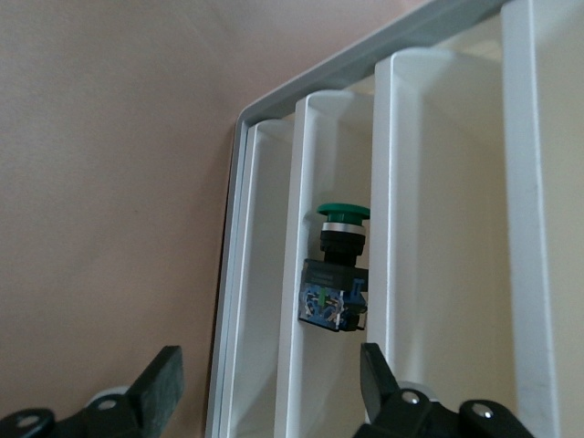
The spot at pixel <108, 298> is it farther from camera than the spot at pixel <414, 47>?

Yes.

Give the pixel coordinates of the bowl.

Not in the image.

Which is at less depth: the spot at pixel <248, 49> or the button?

button

